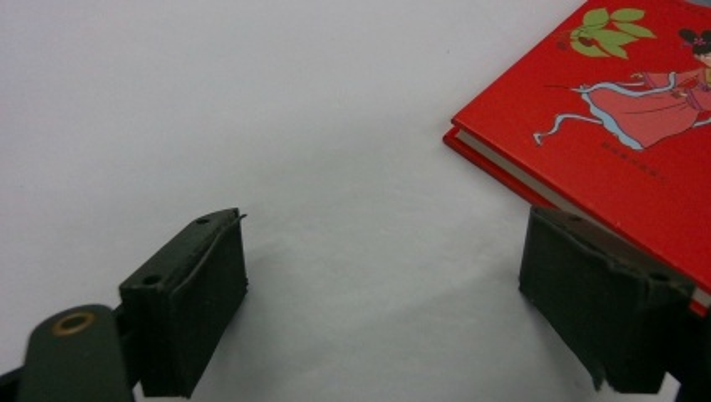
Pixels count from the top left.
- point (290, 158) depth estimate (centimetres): 12.3
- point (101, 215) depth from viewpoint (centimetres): 11.2
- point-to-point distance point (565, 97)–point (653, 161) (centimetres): 3.2
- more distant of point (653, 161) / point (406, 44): point (406, 44)
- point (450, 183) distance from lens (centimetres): 11.7
